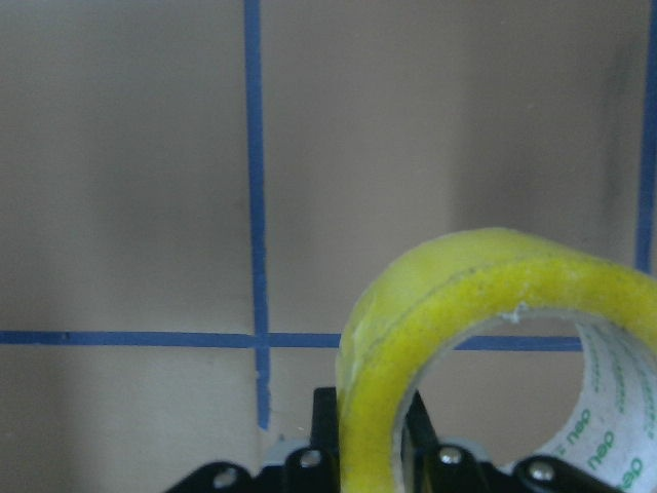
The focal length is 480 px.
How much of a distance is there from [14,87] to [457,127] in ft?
0.955

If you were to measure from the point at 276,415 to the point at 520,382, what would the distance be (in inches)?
6.57

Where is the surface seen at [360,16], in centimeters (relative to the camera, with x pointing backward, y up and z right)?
(-29.3, 14.2, 1.9)

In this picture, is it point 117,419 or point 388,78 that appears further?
point 117,419

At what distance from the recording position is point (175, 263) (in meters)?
0.322

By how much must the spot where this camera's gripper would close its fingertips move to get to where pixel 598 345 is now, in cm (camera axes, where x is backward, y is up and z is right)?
(-1.2, 2.2, 8.6)

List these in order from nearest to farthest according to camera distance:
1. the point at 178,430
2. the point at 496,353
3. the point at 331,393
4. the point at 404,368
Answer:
the point at 404,368, the point at 331,393, the point at 496,353, the point at 178,430

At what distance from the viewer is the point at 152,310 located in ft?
1.076

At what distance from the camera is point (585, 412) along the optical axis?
18.3cm

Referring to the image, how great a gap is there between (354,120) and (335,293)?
0.112m

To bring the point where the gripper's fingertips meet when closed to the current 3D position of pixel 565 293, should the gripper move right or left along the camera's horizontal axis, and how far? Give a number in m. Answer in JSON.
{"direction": "right", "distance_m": 0.051}

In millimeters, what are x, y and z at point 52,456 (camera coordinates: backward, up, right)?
(-348, -153, -204)

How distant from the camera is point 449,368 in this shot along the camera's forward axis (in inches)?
12.53

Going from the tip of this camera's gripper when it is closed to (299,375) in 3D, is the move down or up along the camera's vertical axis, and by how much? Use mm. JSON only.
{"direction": "down", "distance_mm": 29}

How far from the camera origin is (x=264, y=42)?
299 mm

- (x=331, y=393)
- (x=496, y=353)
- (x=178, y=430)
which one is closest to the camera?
(x=331, y=393)

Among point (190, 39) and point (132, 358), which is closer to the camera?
point (190, 39)

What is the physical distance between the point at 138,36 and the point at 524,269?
0.938 feet

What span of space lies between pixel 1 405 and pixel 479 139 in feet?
1.258

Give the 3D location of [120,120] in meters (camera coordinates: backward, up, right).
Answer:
(-0.312, 0.084, -0.137)

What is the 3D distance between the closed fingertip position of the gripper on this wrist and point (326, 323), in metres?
0.161

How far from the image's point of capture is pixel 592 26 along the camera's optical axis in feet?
0.930

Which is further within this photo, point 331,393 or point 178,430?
point 178,430

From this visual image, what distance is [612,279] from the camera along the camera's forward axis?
0.129 meters

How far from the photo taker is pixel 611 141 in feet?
0.957

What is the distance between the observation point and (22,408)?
0.345 meters

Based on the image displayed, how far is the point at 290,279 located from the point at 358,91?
0.129 meters
